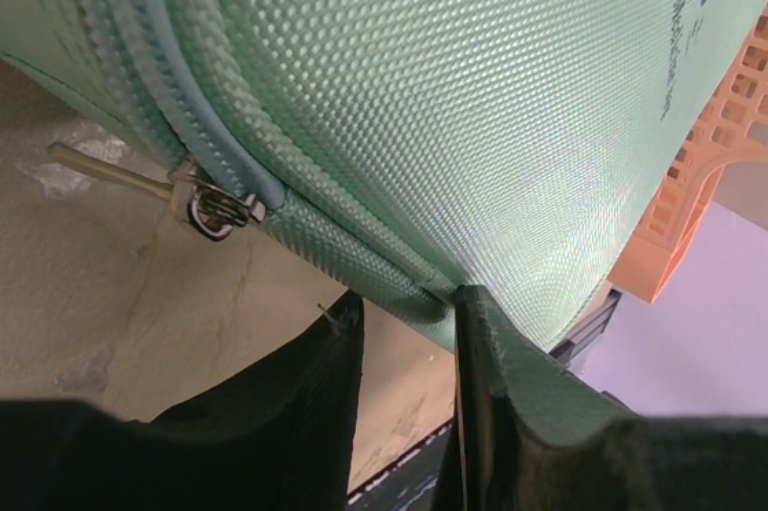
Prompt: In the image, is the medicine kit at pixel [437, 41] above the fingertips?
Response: yes

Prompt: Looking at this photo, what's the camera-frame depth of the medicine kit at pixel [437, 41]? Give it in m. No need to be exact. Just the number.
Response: 0.10

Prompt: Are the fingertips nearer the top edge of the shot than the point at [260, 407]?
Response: yes

